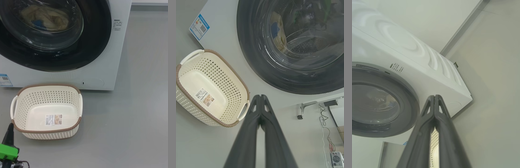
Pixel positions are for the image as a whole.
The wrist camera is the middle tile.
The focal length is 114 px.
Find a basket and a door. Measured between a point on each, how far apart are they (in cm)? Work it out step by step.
Basket: pixel (180, 91), depth ≈ 33.7 cm
Door: pixel (255, 58), depth ≈ 46.0 cm
Gap in the image plane ≈ 25.2 cm
Depth gap = 46.0 - 33.7 = 12.3 cm
Total distance = √(gap in the image plane² + depth gap²) = √(25.2² + 12.3²) = 28.0 cm
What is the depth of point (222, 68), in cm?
52.7
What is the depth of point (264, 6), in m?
0.39
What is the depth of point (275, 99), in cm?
59.7
